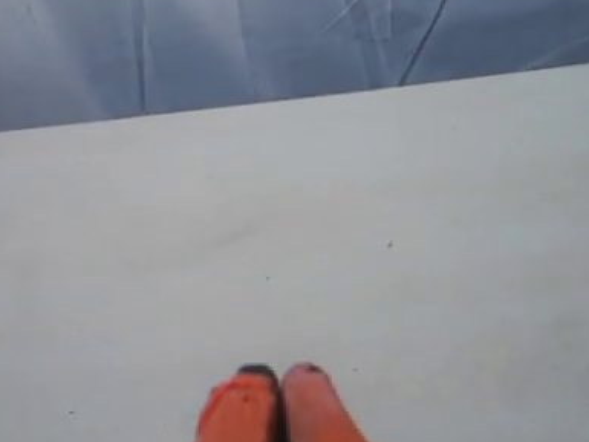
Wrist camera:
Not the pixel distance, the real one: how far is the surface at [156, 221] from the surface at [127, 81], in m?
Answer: Close to 0.313 m.
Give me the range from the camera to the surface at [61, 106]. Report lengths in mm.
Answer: Roughly 823 mm.
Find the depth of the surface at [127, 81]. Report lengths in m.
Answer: 0.819 m.
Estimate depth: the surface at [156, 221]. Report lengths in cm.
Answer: I'd estimate 55.8 cm.
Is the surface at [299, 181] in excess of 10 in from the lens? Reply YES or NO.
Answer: YES
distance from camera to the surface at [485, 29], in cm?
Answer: Maybe 81.8 cm.
